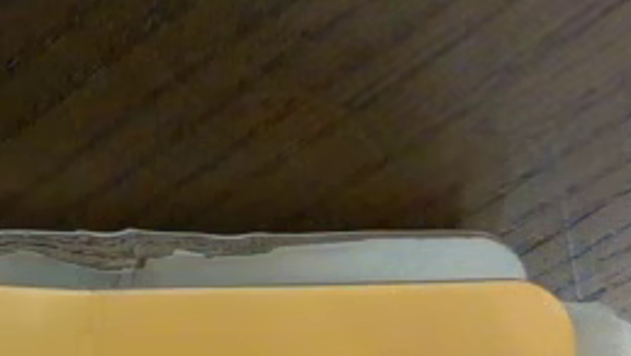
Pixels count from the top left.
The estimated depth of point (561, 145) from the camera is 3.4 inches.
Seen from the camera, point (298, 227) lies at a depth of 3.3 inches.
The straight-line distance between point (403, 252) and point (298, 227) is 0.4 inches.
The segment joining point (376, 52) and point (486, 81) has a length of 0.5 inches.
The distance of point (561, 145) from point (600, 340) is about 1.0 inches.
